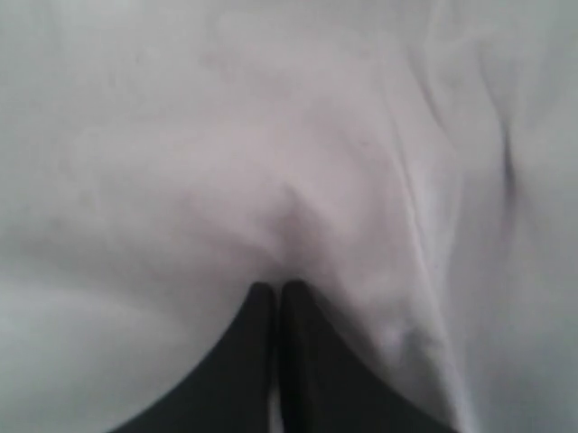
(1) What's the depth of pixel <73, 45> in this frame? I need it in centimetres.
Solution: 13.7cm
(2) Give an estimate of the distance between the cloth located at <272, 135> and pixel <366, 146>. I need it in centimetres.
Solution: 2.7cm
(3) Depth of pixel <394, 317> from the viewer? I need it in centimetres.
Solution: 11.9cm
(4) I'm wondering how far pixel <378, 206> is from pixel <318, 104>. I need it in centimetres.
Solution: 3.5cm
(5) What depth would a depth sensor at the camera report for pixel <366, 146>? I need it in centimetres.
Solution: 12.6cm
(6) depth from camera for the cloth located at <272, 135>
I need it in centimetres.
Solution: 12.9cm
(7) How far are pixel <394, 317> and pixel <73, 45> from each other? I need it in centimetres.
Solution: 12.3cm
